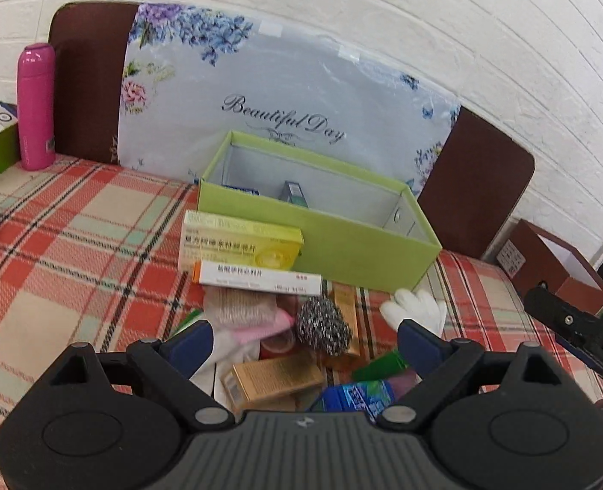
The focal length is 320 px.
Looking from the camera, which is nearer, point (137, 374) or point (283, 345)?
point (137, 374)

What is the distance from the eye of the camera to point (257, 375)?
0.218 meters

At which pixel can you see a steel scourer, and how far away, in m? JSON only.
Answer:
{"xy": [323, 326], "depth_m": 0.250}

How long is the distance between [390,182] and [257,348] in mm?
331

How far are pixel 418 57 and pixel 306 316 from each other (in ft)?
1.286

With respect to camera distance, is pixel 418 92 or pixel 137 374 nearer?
pixel 137 374

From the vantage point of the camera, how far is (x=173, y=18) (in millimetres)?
317

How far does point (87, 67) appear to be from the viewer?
339 millimetres

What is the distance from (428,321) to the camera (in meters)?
0.289

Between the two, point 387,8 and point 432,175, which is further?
point 432,175

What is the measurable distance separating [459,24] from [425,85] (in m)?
0.122

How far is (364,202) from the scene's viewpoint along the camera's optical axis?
48.9 centimetres

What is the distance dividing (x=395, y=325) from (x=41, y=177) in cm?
50.9

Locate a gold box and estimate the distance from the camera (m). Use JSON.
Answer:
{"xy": [276, 379], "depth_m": 0.226}

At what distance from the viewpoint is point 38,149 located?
0.350 metres

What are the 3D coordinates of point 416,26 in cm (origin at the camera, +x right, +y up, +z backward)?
(16.3, 31.2, -35.3)

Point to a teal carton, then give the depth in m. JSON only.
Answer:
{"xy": [293, 194], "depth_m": 0.441}

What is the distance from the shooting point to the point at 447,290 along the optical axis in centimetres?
45.2

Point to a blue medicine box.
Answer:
(242, 189)

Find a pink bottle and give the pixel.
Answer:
(35,105)

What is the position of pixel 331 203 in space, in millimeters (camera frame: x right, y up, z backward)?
(46, 64, -488)

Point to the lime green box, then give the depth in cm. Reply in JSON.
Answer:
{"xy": [351, 250], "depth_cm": 35.2}

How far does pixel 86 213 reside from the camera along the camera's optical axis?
0.330m
